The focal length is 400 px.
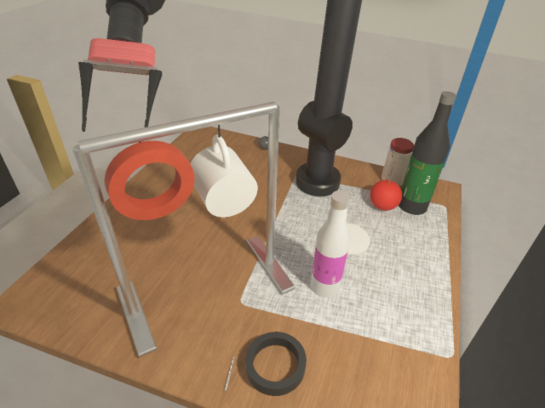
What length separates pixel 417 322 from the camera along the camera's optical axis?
741 mm

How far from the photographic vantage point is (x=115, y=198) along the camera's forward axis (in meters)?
0.54

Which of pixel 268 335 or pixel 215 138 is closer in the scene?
pixel 215 138

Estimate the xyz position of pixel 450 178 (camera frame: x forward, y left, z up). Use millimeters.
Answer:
(2543, -1155, 168)

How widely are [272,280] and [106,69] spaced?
1.565 feet

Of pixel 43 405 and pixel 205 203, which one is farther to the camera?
pixel 43 405

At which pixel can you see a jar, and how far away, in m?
(398, 160), 1.004 m

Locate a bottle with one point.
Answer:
[427,160]

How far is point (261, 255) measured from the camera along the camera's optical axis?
84.6 cm

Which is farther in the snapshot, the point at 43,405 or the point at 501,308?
the point at 43,405

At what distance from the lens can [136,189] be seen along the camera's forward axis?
102.2cm

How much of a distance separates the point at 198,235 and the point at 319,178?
330mm

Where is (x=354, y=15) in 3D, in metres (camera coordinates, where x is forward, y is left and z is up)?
(0.772, -0.159, 0.365)

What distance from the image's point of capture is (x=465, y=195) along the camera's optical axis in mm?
2404

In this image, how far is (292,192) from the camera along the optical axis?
1031 millimetres

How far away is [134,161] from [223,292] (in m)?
0.35

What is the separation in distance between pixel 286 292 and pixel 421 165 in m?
0.42

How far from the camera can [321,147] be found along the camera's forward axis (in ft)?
3.12

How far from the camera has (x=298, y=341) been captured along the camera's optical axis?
682 mm
